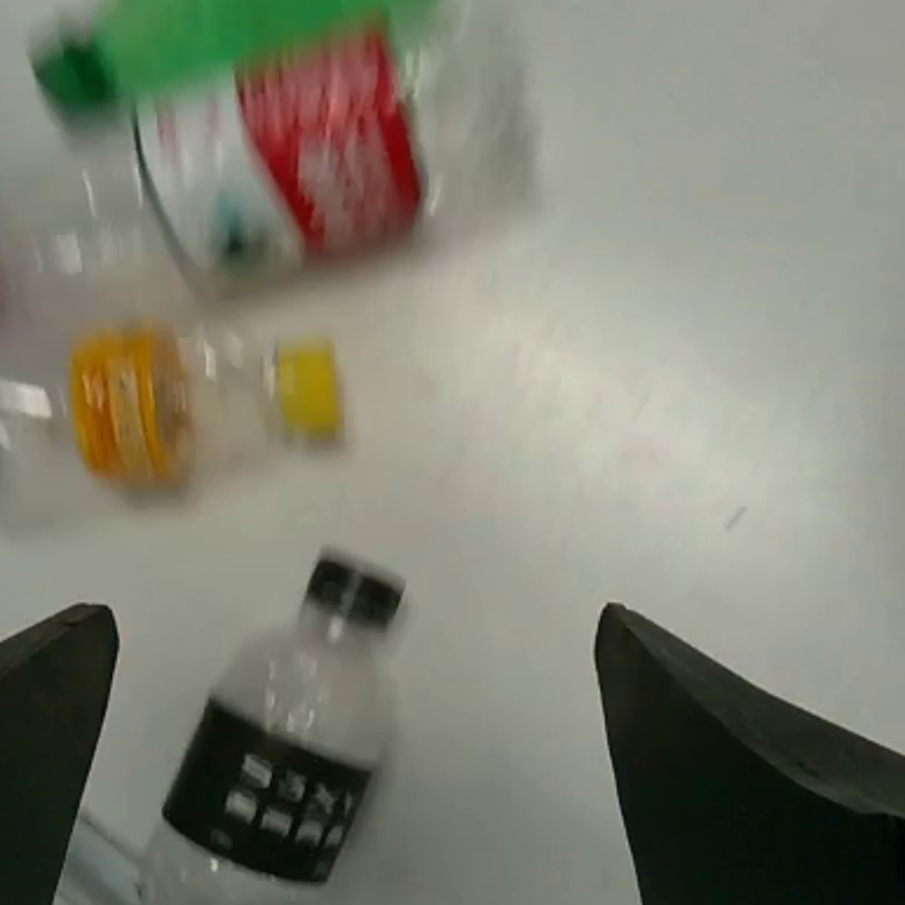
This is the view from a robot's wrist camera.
> If I drag the green bottle seen at (191,12) straight away from the yellow-capped bottle seen at (29,432), which way does it move in the image, left or right?
Right
> Which of right or left would make the claim 'the green bottle seen at (191,12) isn't on the gripper's ___' the truth, judging by the camera view?
Right
> Sweeping your gaze up the frame from its lower edge, which would you notice first, the yellow-capped bottle seen at (29,432) or the green bottle seen at (191,12)?
The yellow-capped bottle
> Which is nearer to bumping into the bottom border of the picture: the green bottle seen at (191,12) or the yellow-capped bottle seen at (29,432)?
The yellow-capped bottle
> In a 180-degree rotated copy of this photo, is the gripper to the right of the yellow-capped bottle seen at (29,432)?
No
